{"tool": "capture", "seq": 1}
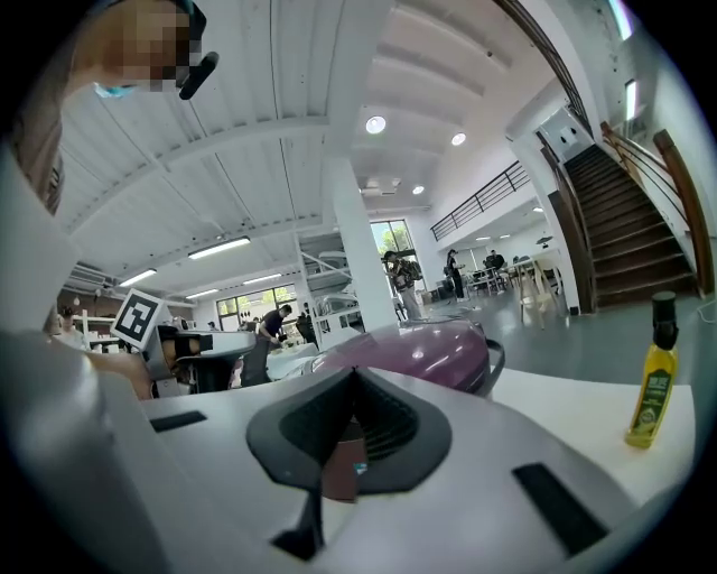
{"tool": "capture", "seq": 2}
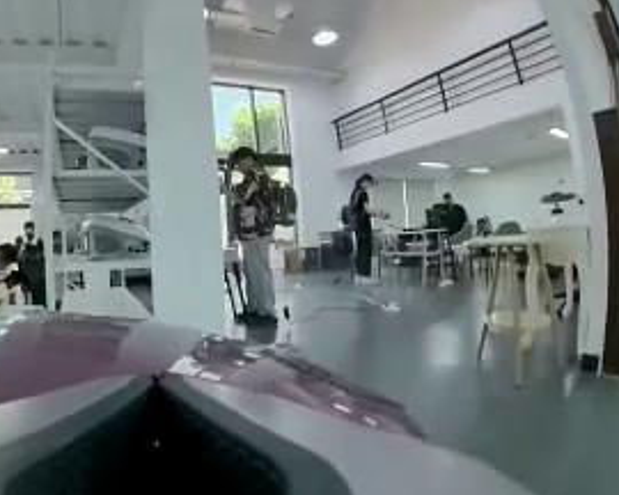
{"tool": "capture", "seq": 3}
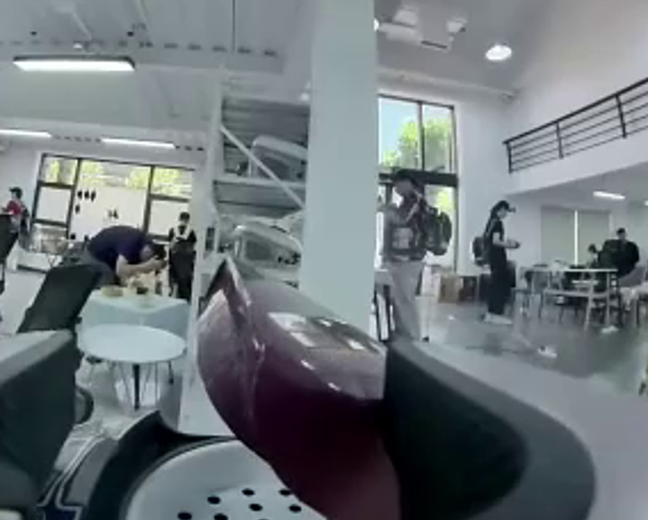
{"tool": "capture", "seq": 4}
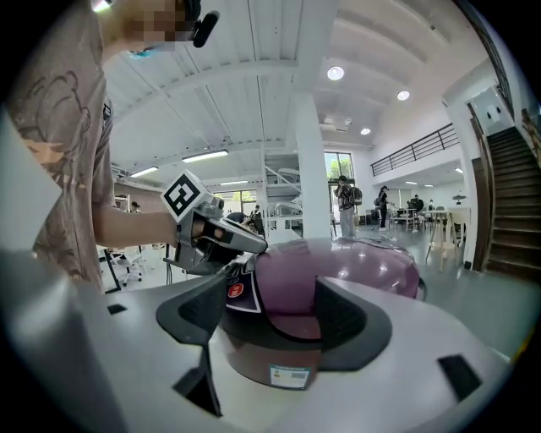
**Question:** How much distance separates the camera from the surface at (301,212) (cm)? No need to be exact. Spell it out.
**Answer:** One hundred ninety-seven centimetres.

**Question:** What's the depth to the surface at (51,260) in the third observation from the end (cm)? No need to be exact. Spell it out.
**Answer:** One hundred fourteen centimetres.

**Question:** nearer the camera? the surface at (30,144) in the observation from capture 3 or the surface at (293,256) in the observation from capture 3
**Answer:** The surface at (293,256) in the observation from capture 3.

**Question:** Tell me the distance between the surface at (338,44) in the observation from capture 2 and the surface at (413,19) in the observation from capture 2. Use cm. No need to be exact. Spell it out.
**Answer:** One hundred ninety-nine centimetres.

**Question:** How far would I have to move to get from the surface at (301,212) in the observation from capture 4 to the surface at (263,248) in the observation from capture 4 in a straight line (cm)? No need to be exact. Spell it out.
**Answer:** One hundred eighty-three centimetres.

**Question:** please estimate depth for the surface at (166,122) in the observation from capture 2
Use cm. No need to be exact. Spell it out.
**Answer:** One hundred twenty-seven centimetres.

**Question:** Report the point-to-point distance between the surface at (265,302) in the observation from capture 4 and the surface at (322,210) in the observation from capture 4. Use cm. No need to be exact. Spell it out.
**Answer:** One hundred thirty-three centimetres.

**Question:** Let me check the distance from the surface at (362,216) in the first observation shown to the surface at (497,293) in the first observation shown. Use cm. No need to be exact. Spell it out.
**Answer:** Four hundred fifty-six centimetres.

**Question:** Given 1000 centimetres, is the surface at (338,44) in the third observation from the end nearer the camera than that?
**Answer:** Yes.

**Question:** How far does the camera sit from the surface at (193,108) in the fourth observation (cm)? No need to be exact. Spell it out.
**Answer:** One hundred sixty-one centimetres.

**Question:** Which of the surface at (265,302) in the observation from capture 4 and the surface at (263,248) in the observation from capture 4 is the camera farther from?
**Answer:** The surface at (263,248) in the observation from capture 4.

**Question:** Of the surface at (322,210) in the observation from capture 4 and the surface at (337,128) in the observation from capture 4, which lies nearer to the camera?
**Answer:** The surface at (322,210) in the observation from capture 4.

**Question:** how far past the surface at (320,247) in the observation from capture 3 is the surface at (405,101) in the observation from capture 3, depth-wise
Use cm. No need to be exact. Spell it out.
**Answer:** Five hundred ninety-six centimetres.

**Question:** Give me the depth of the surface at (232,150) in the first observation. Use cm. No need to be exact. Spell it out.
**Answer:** One hundred twenty-nine centimetres.

